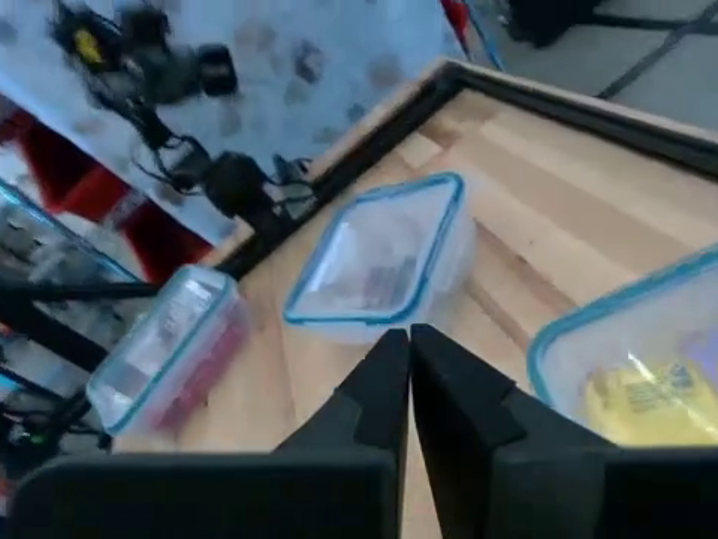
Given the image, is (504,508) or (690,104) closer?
(504,508)

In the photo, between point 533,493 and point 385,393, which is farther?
point 385,393

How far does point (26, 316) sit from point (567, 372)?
757 mm

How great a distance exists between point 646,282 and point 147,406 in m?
0.532

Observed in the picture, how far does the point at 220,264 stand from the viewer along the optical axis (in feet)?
2.722

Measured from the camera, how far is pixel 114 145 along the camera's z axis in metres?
1.142

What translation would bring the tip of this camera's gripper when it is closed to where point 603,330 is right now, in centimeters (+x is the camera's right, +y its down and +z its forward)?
(12.9, 1.6, 16.7)

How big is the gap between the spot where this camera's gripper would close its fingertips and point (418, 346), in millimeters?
18

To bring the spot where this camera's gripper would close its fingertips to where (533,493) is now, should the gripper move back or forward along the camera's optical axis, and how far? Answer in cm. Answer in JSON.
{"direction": "back", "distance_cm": 6.3}

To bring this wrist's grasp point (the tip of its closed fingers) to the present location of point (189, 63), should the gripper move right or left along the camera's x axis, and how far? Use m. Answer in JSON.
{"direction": "left", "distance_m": 0.202}

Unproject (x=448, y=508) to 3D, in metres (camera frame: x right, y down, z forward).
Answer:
(0.014, 0.037, 0.075)

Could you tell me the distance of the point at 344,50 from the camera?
1.194m

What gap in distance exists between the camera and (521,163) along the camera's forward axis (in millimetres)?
533

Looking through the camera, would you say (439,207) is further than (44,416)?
No

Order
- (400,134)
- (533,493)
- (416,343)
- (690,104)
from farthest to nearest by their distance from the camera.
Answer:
1. (690,104)
2. (400,134)
3. (416,343)
4. (533,493)

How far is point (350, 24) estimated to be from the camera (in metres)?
1.170

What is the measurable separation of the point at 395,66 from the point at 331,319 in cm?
100.2

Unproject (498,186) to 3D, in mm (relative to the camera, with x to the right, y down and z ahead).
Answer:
(154, -92, 534)

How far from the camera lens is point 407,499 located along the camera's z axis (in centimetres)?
36.3

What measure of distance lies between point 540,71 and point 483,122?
190.4 cm

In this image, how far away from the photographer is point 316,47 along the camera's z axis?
1.171m

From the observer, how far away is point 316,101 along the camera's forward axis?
1.235m

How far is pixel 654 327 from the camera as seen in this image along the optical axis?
0.266 m

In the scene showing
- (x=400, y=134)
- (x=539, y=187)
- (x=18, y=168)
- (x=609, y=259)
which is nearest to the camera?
(x=609, y=259)

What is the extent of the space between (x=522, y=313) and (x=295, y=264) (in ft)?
1.262

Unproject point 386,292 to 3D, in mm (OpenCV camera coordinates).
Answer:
(24, 20, 414)

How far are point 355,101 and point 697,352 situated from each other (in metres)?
1.137
